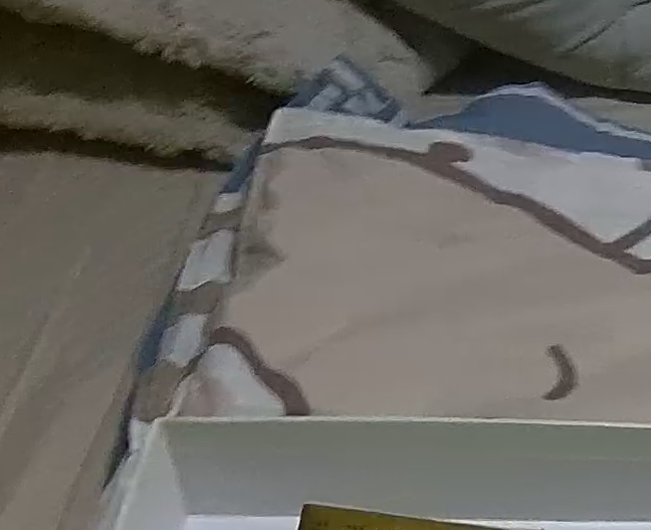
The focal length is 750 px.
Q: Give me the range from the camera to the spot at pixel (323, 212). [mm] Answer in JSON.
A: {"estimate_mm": 401}
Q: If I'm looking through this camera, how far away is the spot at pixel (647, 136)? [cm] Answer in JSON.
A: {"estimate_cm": 50.1}
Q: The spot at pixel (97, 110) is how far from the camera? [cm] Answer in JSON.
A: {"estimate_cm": 54.3}
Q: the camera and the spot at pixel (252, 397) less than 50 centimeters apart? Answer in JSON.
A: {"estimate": true}
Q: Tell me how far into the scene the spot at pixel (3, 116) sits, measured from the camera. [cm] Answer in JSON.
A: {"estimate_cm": 55.4}
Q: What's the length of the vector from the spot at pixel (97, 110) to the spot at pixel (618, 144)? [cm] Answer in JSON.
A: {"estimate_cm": 36.9}
